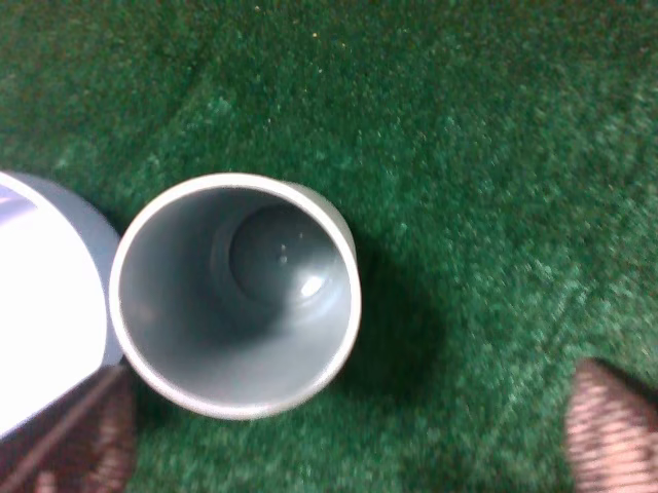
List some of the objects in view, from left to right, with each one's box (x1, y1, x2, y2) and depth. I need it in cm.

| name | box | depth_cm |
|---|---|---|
| white bowl | [0, 173, 122, 439] | 28.1 |
| gray cup | [109, 174, 361, 419] | 27.3 |

